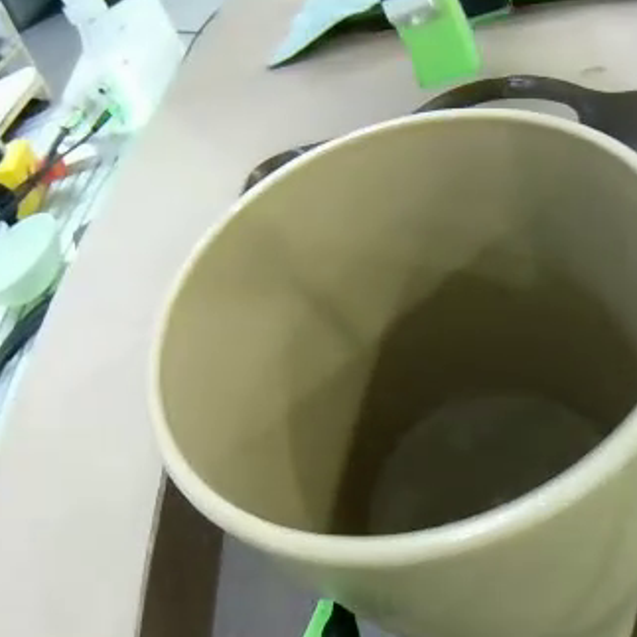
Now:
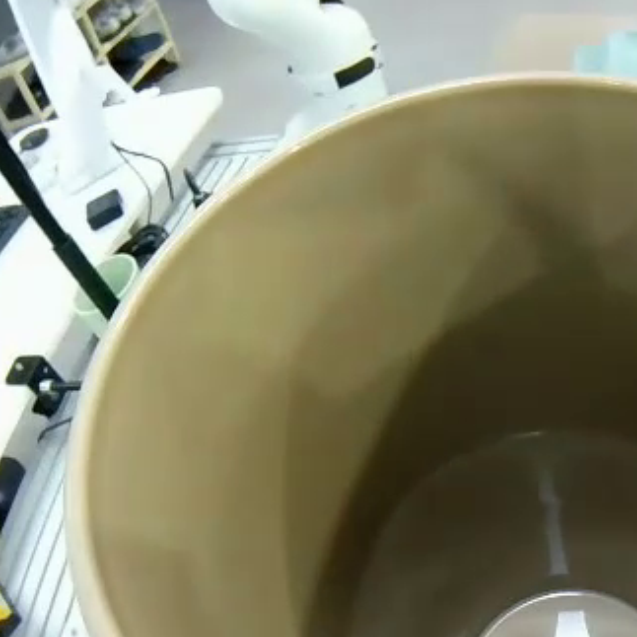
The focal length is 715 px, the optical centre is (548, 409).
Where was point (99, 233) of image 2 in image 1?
out of view
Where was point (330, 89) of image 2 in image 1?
[100, 11]
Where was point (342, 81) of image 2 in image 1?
[110, 1]
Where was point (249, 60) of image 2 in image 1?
hidden
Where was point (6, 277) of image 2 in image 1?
out of view
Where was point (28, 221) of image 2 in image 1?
out of view
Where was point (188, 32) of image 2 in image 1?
[58, 70]
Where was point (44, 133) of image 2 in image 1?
out of view
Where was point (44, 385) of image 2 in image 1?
out of view
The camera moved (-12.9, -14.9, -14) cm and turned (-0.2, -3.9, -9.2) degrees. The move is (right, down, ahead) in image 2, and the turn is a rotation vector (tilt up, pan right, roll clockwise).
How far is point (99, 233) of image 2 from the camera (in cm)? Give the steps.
Same point in image 1: out of view, so can't triangulate
Depth by eye ≈ 87.8 cm
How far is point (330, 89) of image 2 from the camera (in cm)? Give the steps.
Same point in image 1: (100, 11)
Lens distortion: too large to triangulate
Depth by eye ≈ 79.8 cm
